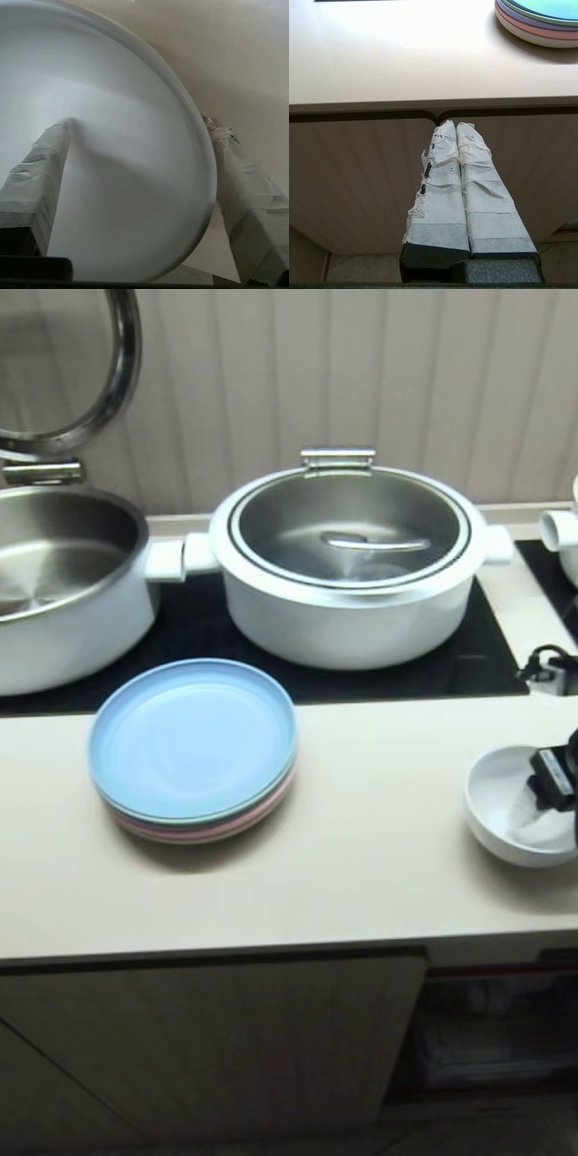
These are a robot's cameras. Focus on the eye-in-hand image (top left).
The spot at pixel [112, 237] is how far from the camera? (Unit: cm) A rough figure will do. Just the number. 15
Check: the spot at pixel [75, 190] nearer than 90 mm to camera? No.
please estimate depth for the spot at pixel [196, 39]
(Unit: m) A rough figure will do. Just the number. 0.15
